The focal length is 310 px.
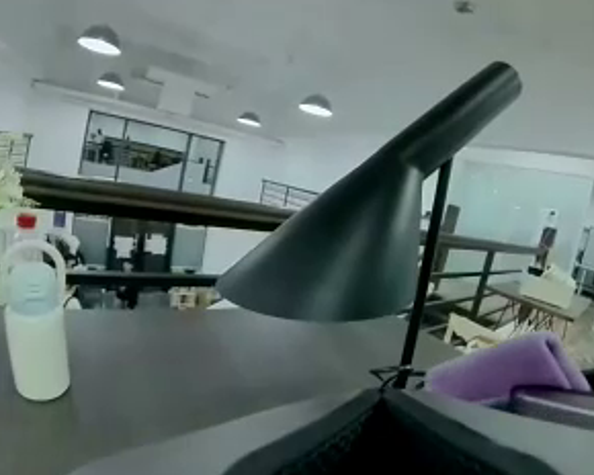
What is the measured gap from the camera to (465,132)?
8.69 inches

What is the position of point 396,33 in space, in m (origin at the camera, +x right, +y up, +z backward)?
(1.113, 2.565, -3.272)

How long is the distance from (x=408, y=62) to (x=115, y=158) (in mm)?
5824

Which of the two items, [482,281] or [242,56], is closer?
[482,281]

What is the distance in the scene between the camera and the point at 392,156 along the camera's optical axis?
22.0 cm

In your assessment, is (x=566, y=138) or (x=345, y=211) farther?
(x=566, y=138)

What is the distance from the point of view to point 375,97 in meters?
4.434

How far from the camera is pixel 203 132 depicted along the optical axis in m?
6.638

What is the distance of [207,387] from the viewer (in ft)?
1.636

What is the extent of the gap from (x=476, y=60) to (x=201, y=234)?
6121 mm

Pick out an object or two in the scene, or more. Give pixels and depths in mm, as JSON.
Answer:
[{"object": "cloth", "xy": [502, 371], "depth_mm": 182}, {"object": "shade", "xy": [355, 248], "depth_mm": 197}]

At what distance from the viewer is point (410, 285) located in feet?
0.663

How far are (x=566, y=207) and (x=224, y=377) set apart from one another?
5027 millimetres

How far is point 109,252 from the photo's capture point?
616.8cm

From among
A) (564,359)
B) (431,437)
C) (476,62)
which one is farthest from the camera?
(476,62)

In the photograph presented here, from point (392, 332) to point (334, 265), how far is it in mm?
720

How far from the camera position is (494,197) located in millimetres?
4298

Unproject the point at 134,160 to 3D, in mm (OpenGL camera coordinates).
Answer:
(-3413, 1542, -6276)
